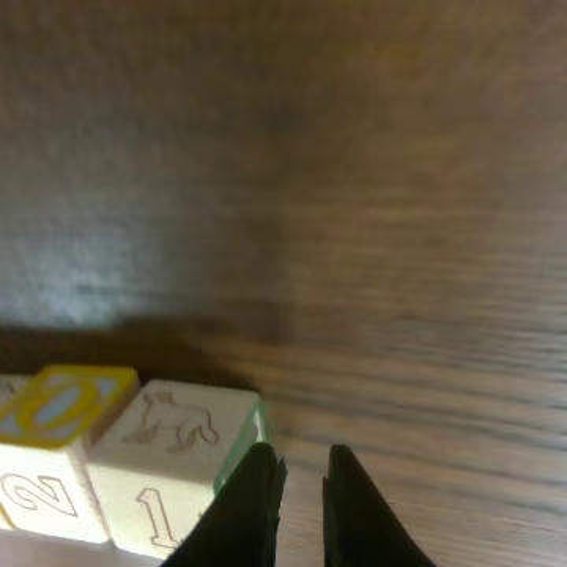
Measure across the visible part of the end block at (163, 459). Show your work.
Actual size ≈ 4.1 cm
Edges: (107, 528), (223, 387)
Size in the image = sqrt((223 - 107)^2 + (528 - 387)^2) = 183 px
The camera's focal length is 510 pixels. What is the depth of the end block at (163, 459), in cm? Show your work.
Distance from the camera = focal length * actual size / size in the image = 510 * 4.1 / 183 = 11.4 cm
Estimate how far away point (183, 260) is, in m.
0.117
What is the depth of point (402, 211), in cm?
9.8
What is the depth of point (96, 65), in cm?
10.2
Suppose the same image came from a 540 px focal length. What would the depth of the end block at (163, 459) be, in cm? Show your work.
Distance from the camera = focal length * actual size / size in the image = 540 * 4.1 / 183 = 12.1 cm
